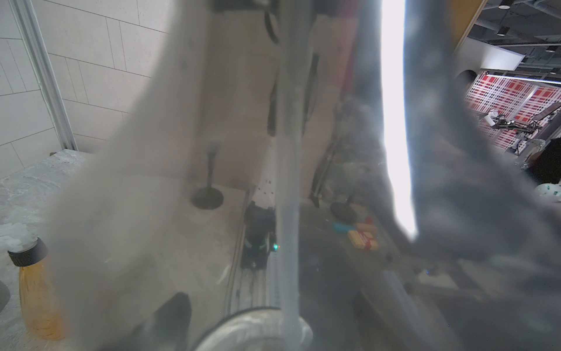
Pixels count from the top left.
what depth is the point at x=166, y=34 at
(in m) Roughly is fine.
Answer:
Maybe 0.58 m.
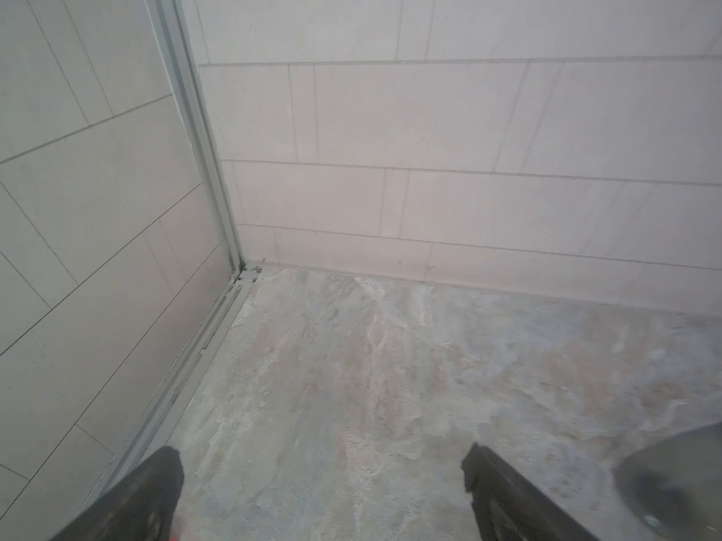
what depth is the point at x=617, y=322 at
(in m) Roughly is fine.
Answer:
Maybe 0.52 m.
